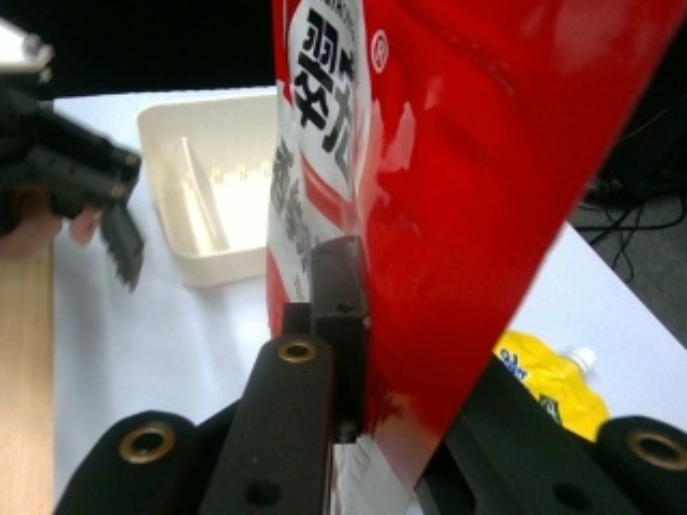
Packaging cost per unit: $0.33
Find the distance between the spot at pixel [3, 56] and the camera.
~18.1 centimetres
Let me know the depth of the spot at pixel [662, 404].
~38.2 centimetres
Of the bag at [451, 162] and the yellow pouch at [550, 391], which is a longer way from the camera?
the yellow pouch
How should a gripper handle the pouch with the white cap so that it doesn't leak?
Grip it gently around the body without squeezing hard, and keep the cap closed.
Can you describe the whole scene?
A red and white package is held in black gripper jaws in the foreground, over a white tabletop. Behind it is an empty cream-coloured plastic tray, with another black gripper and some fingers at the left. A yellow pouch with a white cap lies at the right, and dark cables are visible on the floor beyond the table.
How far is it from the spot at pixel [636, 123] over to the spot at pixel [451, 174]?
~159.6 centimetres
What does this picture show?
A black gripper holds a shiny red package with Chinese characters above a white surface, with a cream tray and a yellow pouch nearby.
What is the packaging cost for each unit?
The packaging cost is $0.33 per unit.
